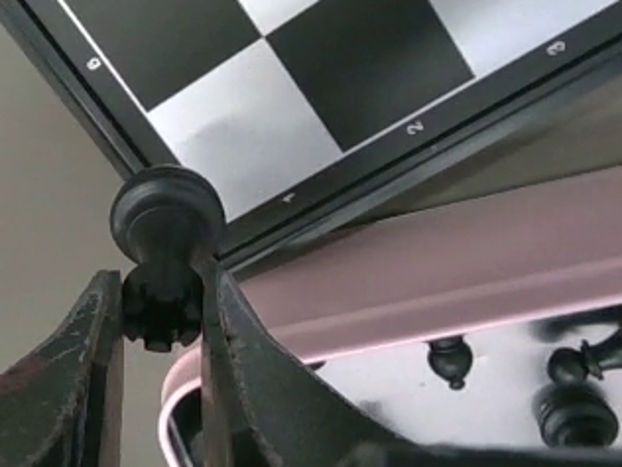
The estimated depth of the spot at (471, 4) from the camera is 176 millimetres.
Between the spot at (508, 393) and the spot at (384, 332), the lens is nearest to the spot at (384, 332).
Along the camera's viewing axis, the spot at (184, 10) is 176 millimetres out.
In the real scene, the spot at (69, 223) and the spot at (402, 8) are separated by 116 millimetres, point to point.
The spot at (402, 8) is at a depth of 176 millimetres.
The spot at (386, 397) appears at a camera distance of 247 millimetres.
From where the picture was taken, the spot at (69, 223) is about 226 millimetres away.
